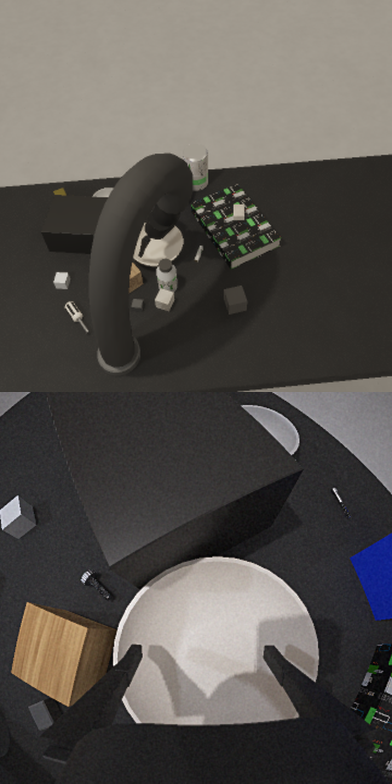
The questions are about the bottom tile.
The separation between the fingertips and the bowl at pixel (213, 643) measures 30mm.
